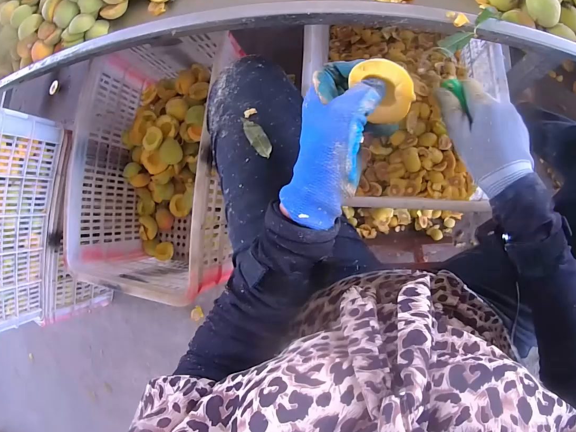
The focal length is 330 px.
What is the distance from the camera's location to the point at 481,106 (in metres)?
0.236

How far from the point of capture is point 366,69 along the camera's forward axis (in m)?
0.262

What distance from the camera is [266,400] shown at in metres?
0.173

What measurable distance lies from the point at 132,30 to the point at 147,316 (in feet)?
2.506

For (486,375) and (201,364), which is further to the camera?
(201,364)

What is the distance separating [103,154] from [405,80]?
68.8cm

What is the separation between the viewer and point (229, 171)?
0.395 meters

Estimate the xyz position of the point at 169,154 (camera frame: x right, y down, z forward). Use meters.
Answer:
(-0.279, -0.143, 0.715)

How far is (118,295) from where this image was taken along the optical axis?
2.938 ft

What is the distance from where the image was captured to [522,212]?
219 millimetres

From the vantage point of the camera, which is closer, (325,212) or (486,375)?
(486,375)

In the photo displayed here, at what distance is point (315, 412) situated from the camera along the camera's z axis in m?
0.159

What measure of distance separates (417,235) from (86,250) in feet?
2.565

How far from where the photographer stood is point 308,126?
0.893 ft

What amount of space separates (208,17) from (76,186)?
0.461 m

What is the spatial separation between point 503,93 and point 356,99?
1.166 feet

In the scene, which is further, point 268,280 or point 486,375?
point 268,280

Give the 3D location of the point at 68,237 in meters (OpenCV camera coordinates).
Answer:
(-0.473, 0.047, 0.579)

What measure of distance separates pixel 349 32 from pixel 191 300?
0.695 m

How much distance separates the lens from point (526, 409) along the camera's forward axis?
131 mm

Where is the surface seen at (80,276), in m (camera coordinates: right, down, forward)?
(-0.435, 0.123, 0.567)
